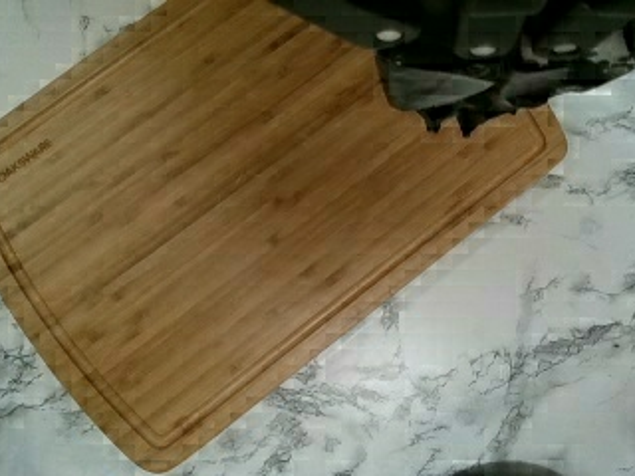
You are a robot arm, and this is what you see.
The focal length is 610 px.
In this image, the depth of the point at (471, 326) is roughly 45.6 centimetres.
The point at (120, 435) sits 44.4 centimetres from the camera.
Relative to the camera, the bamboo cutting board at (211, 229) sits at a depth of 46.3 centimetres.
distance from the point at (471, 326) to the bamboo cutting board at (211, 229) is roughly 20.8 centimetres
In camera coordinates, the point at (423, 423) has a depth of 44.5 centimetres.
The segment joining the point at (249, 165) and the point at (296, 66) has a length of 8.8 centimetres.
